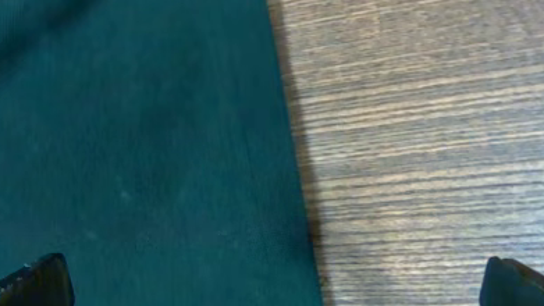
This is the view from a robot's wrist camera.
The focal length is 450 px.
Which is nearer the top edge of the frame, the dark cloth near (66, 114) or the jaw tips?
The dark cloth near (66, 114) is nearer the top of the frame than the jaw tips.
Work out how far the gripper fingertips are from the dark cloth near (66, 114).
From the end effector fingertips to the dark cloth near (66, 114) it is 10.7 cm.
